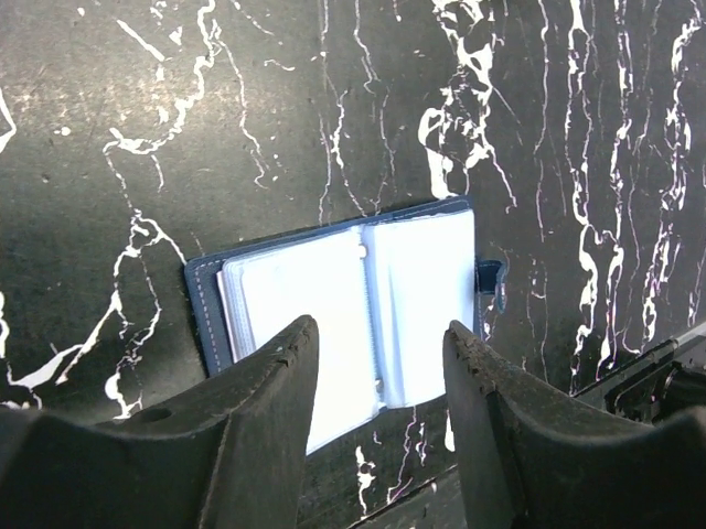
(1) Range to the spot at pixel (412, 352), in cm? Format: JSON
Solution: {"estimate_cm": 23.8}
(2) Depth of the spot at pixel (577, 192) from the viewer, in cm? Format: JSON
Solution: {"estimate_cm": 32.9}
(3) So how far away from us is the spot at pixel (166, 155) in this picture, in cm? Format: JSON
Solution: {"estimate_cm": 18.2}
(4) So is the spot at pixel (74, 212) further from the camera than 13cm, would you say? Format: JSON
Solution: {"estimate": true}
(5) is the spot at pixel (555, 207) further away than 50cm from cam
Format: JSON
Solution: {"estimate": false}
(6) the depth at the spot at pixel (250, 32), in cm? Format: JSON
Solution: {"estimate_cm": 19.3}
